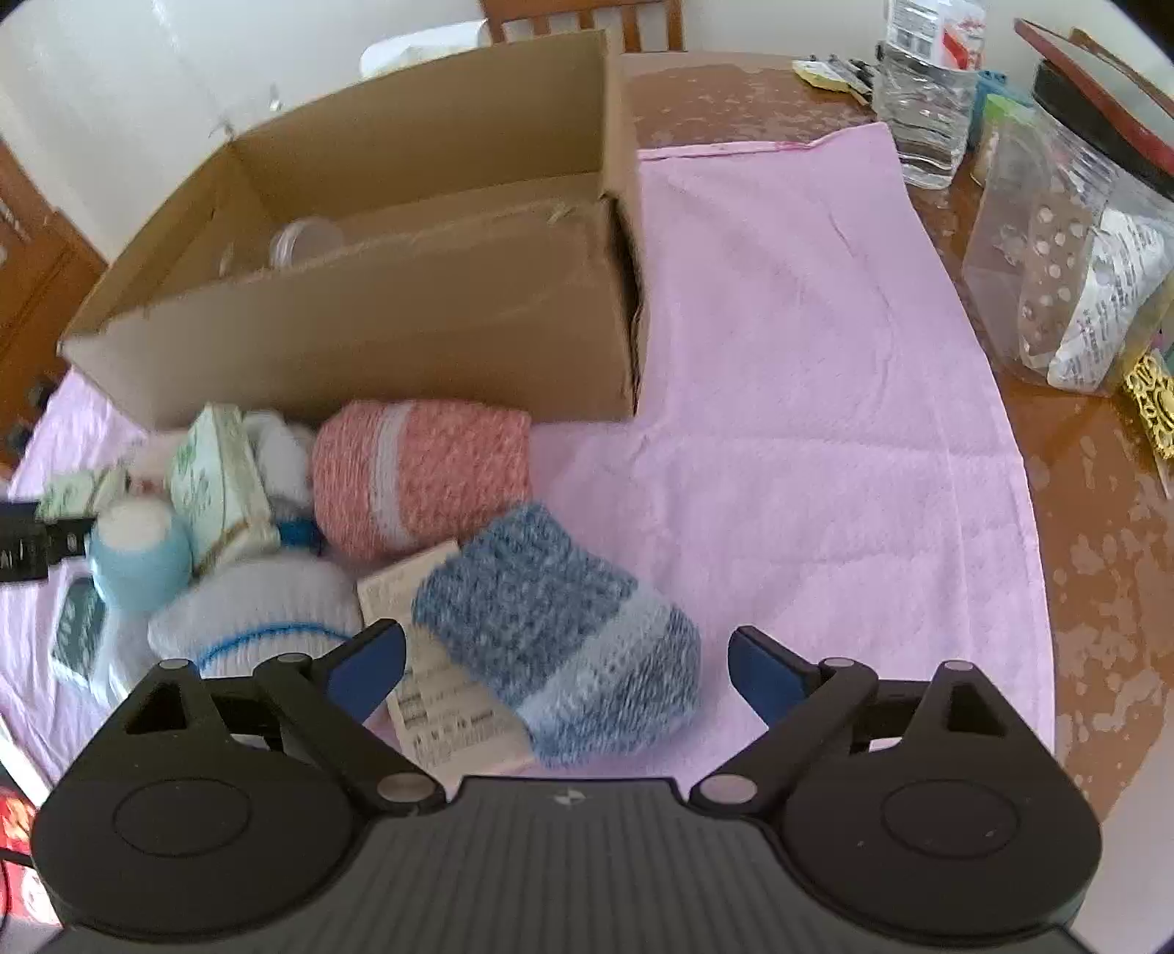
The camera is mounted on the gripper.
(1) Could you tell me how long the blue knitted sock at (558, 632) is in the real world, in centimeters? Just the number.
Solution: 7.5
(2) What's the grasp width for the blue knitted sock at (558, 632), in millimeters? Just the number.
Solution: 50
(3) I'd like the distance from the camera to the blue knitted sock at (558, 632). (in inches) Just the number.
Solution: 5.3
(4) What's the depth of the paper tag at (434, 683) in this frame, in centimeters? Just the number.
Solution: 15.8
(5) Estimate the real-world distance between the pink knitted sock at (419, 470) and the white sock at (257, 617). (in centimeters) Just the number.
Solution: 7.4
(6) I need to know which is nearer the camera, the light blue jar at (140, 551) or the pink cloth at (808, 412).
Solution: light blue jar
